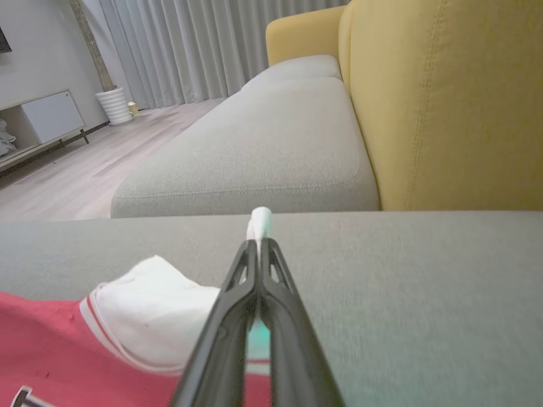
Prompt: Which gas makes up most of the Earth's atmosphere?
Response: Nitrogen

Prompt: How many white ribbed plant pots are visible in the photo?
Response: Just one

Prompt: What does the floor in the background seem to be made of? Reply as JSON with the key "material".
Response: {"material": "wood"}

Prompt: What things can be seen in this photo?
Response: There is a grey and yellow sofa, a red and white garment, a gripper, a potted plant, a low cabinet, curtains and a wooden floor.

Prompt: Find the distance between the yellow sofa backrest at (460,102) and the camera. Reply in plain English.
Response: The camera is separated from the yellow sofa backrest at (460,102) by 343 mm.

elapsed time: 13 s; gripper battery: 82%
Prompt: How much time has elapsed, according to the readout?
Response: The elapsed time is 13 s.

